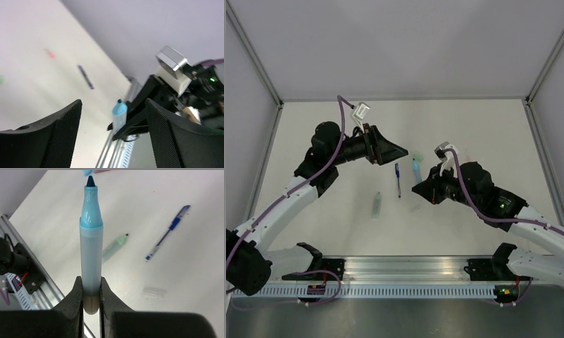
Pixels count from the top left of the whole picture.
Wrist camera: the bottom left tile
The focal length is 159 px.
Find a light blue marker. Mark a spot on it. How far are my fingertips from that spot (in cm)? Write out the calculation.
Where the fingertips would meet: at (92, 280), depth ≈ 14.9 cm
Light blue marker: at (90, 242), depth ≈ 9.3 cm
Forward = object depth - fingertip depth = 9.3 - 14.9 = -5.6 cm
Right of the fingertips ≈ -0.1 cm
Down from the fingertips ≈ -3.0 cm
Total distance = sqrt(forward^2 + right^2 + down^2) = sqrt((-5.6)^2 + (-0.1)^2 + (-3.0)^2) = 6.4 cm
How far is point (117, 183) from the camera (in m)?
0.453
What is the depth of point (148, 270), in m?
0.349
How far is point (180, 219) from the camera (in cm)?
34.4
